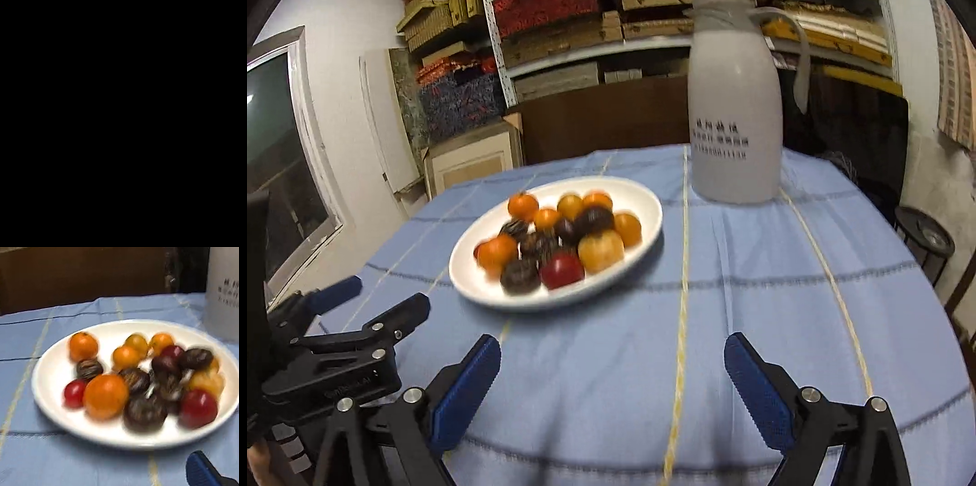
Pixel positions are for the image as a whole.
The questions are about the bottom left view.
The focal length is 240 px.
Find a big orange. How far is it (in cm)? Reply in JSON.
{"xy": [106, 396], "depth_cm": 23.1}
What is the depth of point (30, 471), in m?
0.218
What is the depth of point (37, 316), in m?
0.541
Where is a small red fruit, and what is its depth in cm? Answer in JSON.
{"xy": [74, 393], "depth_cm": 25.9}
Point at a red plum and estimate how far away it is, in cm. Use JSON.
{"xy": [199, 408], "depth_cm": 20.8}
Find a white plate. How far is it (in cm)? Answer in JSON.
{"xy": [49, 400], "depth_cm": 26.0}
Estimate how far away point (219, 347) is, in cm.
29.7
